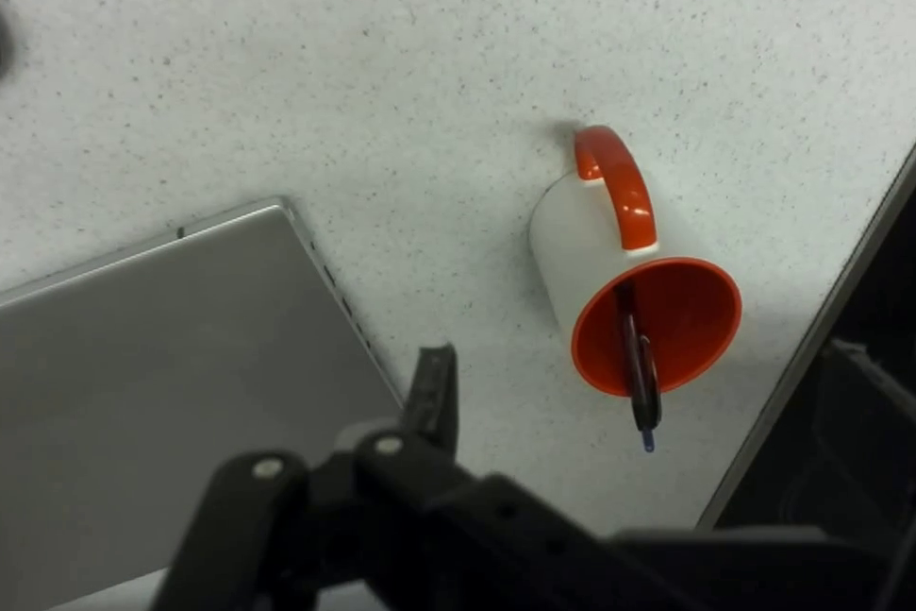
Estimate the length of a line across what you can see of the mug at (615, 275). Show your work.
Physical span ≈ 12.5 cm
Edges: (549, 189), (695, 377)
Apparent span = √((695 − 549)² + (377 − 189)²) = 238 px
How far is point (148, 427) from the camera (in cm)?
41.2
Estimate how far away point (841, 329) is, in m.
0.477
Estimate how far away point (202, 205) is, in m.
0.355
